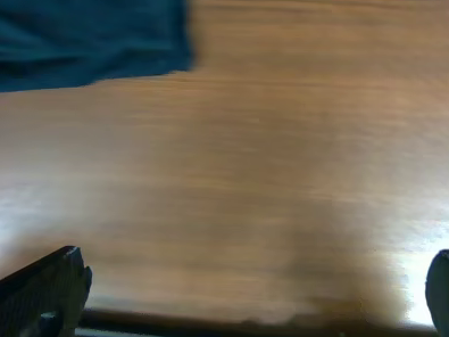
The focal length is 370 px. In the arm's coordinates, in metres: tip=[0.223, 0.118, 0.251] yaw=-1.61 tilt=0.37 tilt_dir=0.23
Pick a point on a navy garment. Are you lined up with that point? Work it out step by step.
Navy garment: pixel (58, 0)
Going straight down, the gripper lands at: (285, 148)
Gap right in the image ≈ -0.215 m
Gap up in the image ≈ 0.140 m
Image right, in the arm's axes = (cos(yaw), sin(yaw)) = (cos(-1.61), sin(-1.61)) = (-0.039, -0.999)
Image up, in the arm's axes = (-sin(yaw), cos(yaw)) = (0.999, -0.039)
Move = gap right × image right + gap up × image up = -0.215 × (-0.039, -0.999) + 0.140 × (0.999, -0.039) = (0.148, 0.209) m
New position = tip + move = (0.223, 0.118) + (0.148, 0.209) = (0.371, 0.327) m
Distance to move = √(0.148² + 0.209²) = 0.256 m
Lined up (within 0.02 m)? 0.256 ≥ 0.02, so no
